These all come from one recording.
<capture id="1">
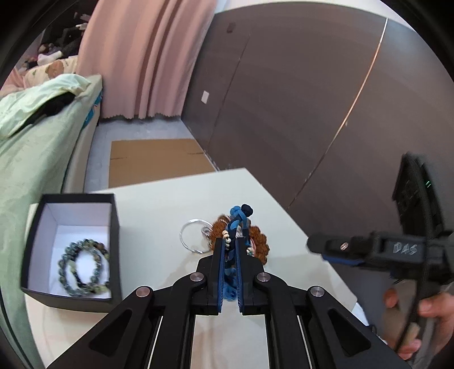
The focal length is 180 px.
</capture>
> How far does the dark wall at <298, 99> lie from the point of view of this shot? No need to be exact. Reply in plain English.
The distance from the camera to the dark wall at <298, 99> is 58 cm.
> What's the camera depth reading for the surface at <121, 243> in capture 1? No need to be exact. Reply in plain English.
Seen from the camera, the surface at <121, 243> in capture 1 lies at a depth of 18 cm.
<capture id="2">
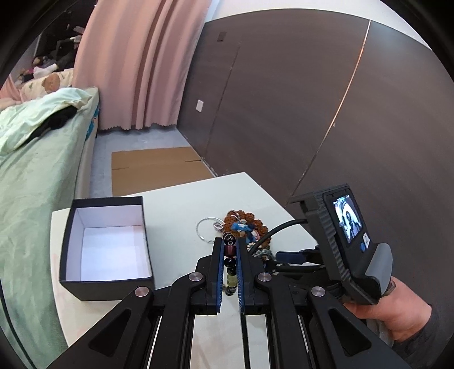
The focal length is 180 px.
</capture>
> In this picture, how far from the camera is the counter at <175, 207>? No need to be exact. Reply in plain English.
The counter at <175, 207> has a depth from the camera of 29 cm.
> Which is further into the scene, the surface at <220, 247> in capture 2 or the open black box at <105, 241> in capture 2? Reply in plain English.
Ranking the surface at <220, 247> in capture 2 and the open black box at <105, 241> in capture 2 by depth, the farther comes out as the open black box at <105, 241> in capture 2.
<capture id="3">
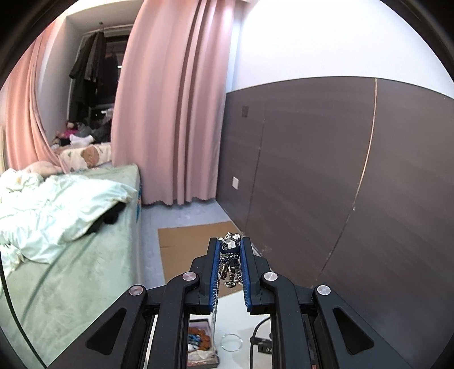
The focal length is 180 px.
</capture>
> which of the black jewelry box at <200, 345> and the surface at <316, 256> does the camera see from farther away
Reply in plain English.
When the black jewelry box at <200, 345> and the surface at <316, 256> are compared by camera distance, the farther is the surface at <316, 256>.
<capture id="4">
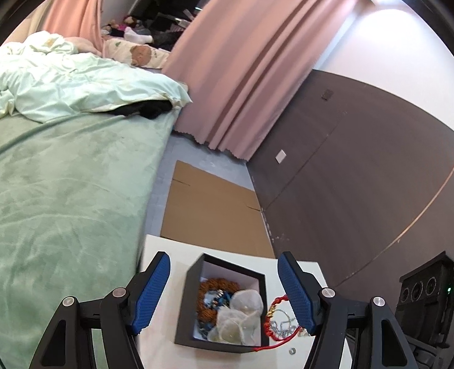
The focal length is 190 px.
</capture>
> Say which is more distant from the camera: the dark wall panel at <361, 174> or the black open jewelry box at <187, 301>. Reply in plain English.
Depth comparison of the dark wall panel at <361, 174> and the black open jewelry box at <187, 301>: the farther is the dark wall panel.
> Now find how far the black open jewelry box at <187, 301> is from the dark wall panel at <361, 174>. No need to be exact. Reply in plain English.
A string stretched from the dark wall panel at <361, 174> to the black open jewelry box at <187, 301> would measure 91 cm.
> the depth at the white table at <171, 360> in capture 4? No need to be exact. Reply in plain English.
Seen from the camera, the white table at <171, 360> in capture 4 lies at a depth of 14 cm.
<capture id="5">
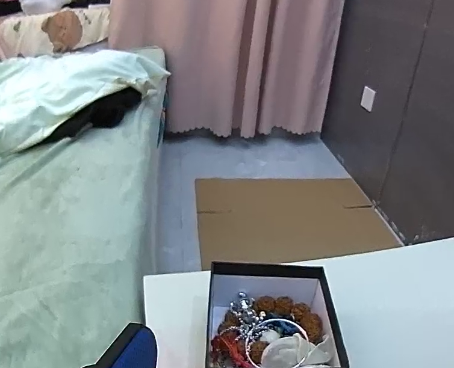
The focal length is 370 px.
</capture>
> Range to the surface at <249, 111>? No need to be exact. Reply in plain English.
The estimated depth of the surface at <249, 111> from the camera is 169 cm.
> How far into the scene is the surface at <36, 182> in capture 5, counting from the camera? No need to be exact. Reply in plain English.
Measured from the camera, the surface at <36, 182> in capture 5 is 55 cm away.
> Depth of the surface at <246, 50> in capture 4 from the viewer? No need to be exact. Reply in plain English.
The surface at <246, 50> in capture 4 lies at roughly 118 cm from the camera.
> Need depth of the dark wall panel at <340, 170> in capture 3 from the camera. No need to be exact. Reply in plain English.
The z-distance from the camera to the dark wall panel at <340, 170> in capture 3 is 61 cm.
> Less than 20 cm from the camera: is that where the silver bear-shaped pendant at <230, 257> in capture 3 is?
Yes.
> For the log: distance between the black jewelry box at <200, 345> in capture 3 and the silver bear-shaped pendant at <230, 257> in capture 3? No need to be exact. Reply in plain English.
Going straight from the black jewelry box at <200, 345> in capture 3 to the silver bear-shaped pendant at <230, 257> in capture 3 covers 31 cm.
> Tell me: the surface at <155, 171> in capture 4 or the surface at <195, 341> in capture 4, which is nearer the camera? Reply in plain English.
For the surface at <155, 171> in capture 4 versus the surface at <195, 341> in capture 4, closer to the camera is the surface at <195, 341> in capture 4.
